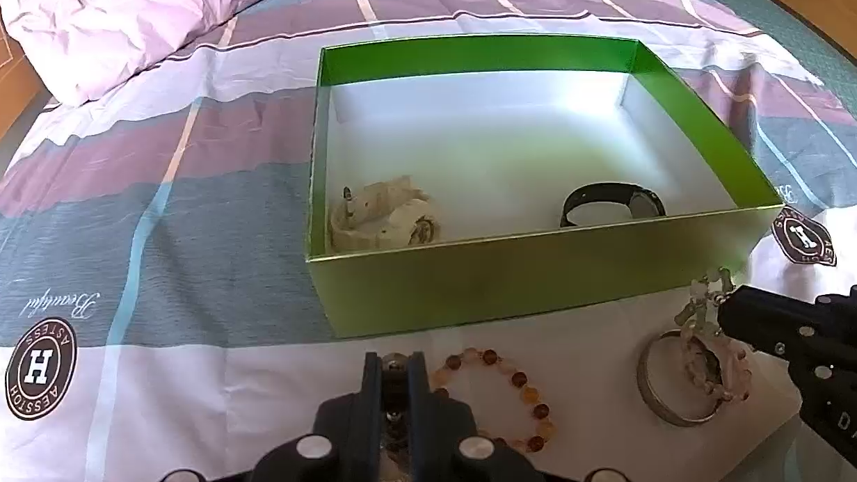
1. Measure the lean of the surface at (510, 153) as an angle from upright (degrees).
89
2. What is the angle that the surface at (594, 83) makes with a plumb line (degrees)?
4
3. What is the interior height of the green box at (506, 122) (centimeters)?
6.9
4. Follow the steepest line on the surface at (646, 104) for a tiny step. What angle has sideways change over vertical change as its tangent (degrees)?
2
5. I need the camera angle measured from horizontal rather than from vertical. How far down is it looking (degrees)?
51
